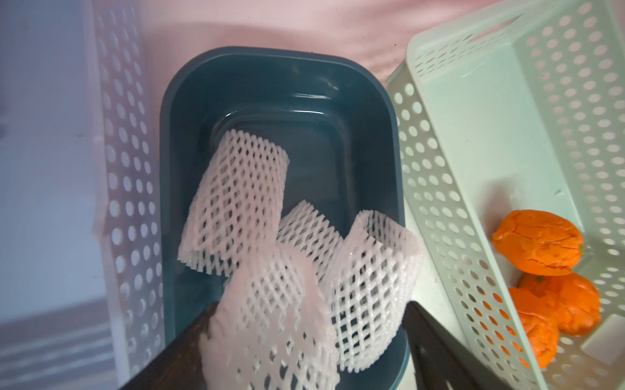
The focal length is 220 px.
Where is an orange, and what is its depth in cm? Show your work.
Position in the image: (539, 241)
Edges: (525, 271), (551, 213)
Apparent size = sqrt((551 - 525)^2 + (271 - 213)^2) = 64 px
Actual size: about 6.2 cm
Distance from the camera = focal length * actual size / apparent size = 220 * 6.2 / 64 = 21.3 cm
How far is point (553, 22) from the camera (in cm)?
25.0
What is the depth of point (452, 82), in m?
0.26
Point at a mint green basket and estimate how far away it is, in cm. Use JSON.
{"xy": [504, 88], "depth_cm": 28.3}
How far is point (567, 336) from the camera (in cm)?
24.0
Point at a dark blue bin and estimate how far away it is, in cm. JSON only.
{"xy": [311, 102], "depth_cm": 20.5}
